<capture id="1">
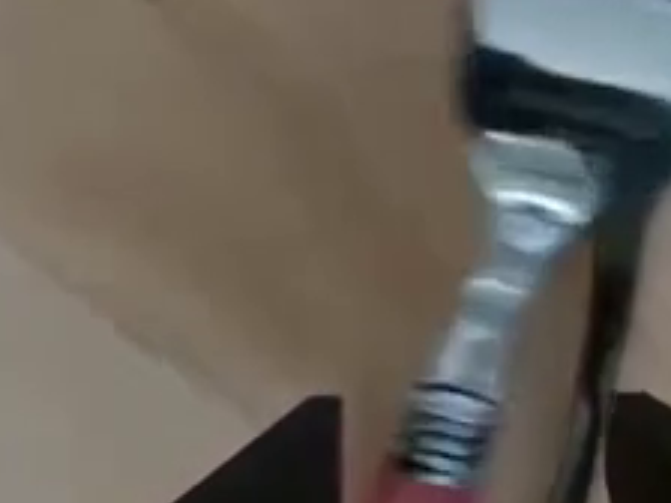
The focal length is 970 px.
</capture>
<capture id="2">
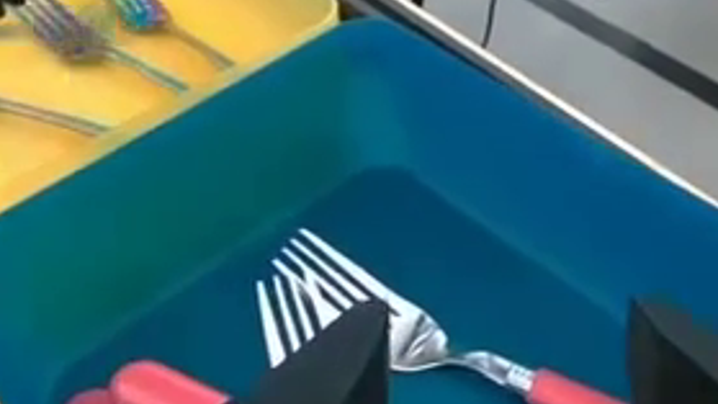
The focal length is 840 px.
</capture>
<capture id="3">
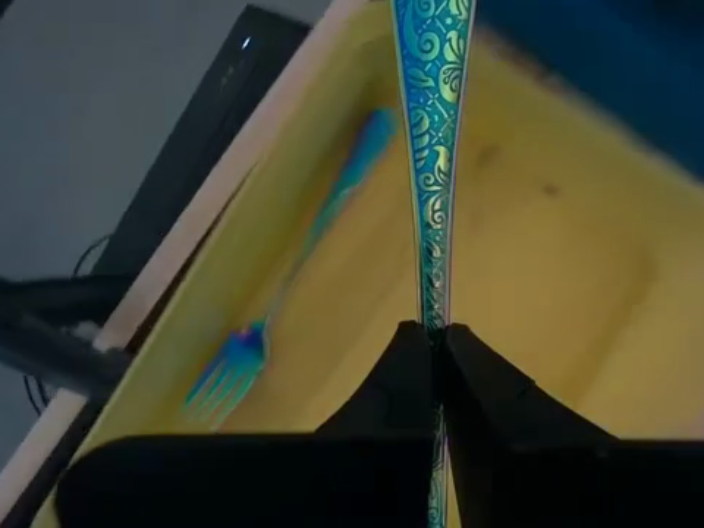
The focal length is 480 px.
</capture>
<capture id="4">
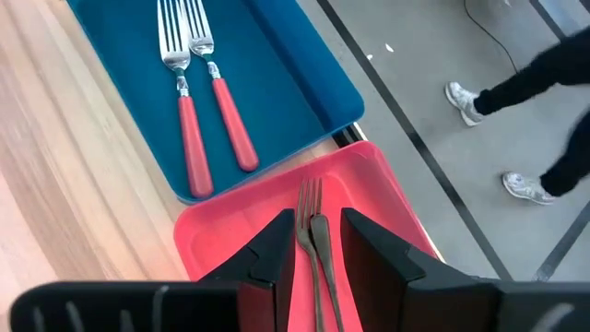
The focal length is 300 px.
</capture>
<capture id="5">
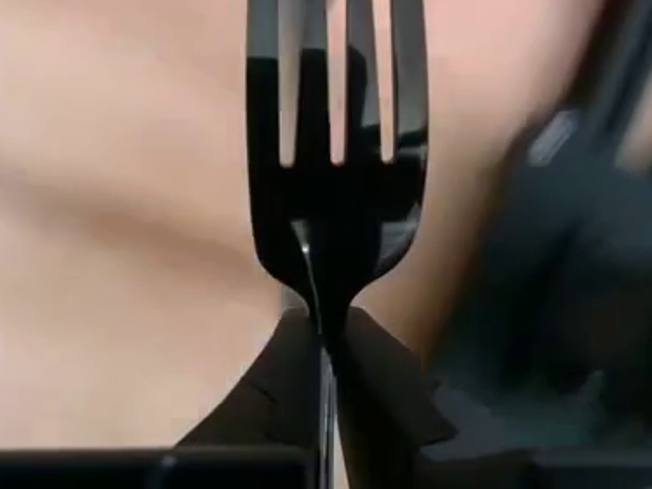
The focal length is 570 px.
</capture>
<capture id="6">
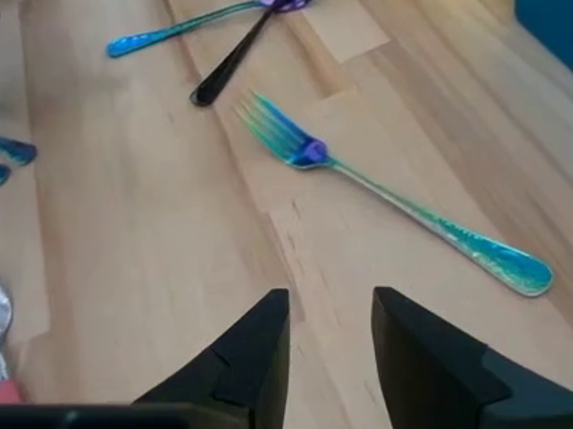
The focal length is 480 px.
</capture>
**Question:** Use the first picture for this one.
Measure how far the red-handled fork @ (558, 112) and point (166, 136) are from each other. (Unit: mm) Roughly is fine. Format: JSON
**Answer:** {"value_mm": 46}

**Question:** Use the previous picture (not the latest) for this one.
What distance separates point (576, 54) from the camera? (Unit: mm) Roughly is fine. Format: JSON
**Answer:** {"value_mm": 206}

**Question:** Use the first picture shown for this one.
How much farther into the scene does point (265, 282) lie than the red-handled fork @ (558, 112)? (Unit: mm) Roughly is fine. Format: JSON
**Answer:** {"value_mm": 29}

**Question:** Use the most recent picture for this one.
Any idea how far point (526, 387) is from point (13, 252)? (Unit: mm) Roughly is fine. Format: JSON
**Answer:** {"value_mm": 322}

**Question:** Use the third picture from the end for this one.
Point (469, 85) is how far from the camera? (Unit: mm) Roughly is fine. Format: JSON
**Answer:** {"value_mm": 1796}

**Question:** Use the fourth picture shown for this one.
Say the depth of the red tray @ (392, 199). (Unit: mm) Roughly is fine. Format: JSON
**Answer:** {"value_mm": 287}

